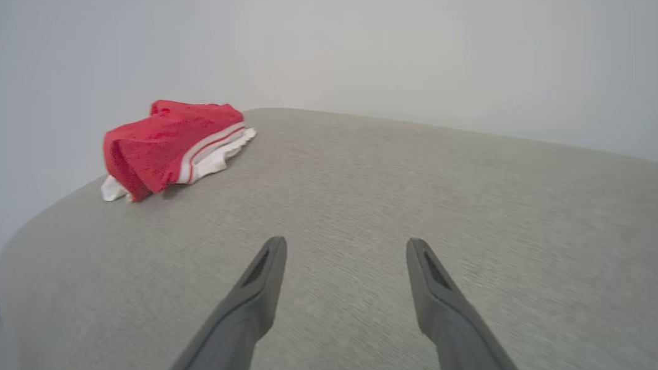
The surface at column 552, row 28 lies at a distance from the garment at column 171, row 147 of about 52.4 cm.
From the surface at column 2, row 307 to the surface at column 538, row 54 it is 71.8 cm.
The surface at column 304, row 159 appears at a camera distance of 37.3 cm.
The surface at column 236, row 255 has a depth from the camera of 25.6 cm.
